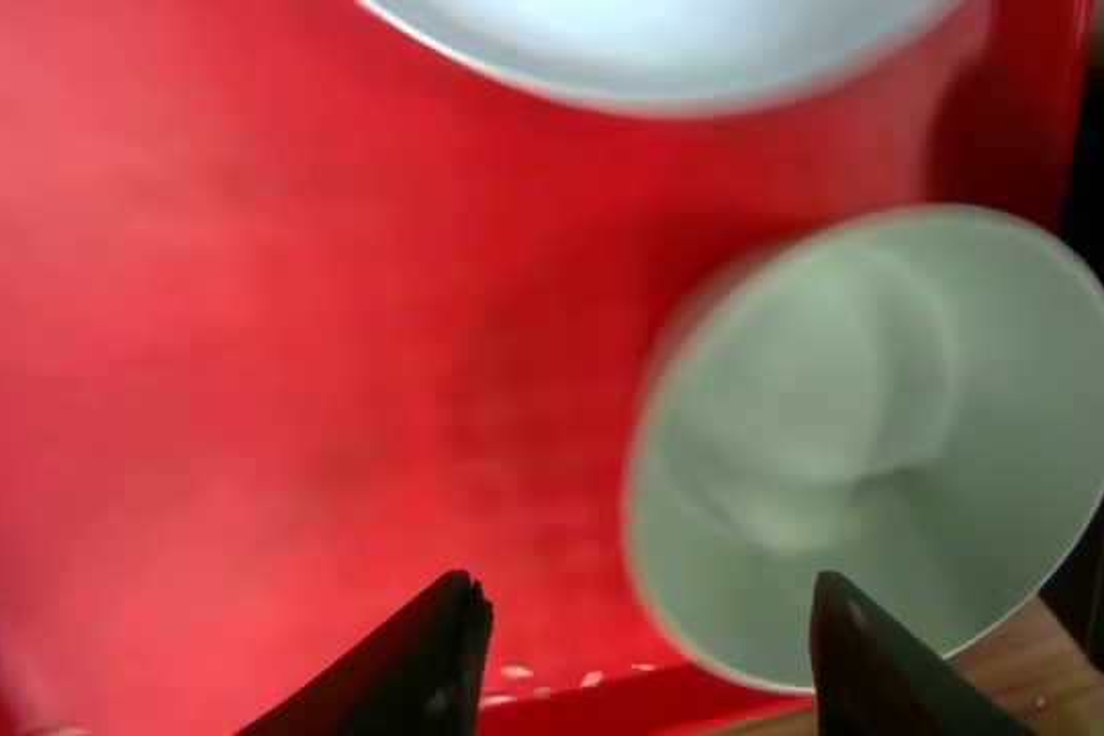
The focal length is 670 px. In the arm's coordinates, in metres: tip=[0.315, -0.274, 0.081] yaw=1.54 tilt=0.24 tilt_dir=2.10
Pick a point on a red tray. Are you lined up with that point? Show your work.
Red tray: at (350, 256)
Where the gripper would land: (580, 391)
Error right in the image ≈ -0.052 m
Error up in the image ≈ 0.037 m
Image right, in the arm's axes = (cos(yaw), sin(yaw)) = (cos(1.54), sin(1.54)) = (0.031, 1.000)
Image up, in the arm's axes = (-sin(yaw), cos(yaw)) = (-1.000, 0.031)
Move = error right × image right + error up × image up = -0.052 × (0.031, 1.000) + 0.037 × (-1.000, 0.031) = (-0.039, -0.051) m
New position = tip + move = (0.315, -0.274) + (-0.039, -0.051) = (0.276, -0.325) m
Distance to move = √((-0.039)² + (-0.051)²) = 0.064 m
Lined up (within 0.02 m)? 0.064 ≥ 0.02, so no
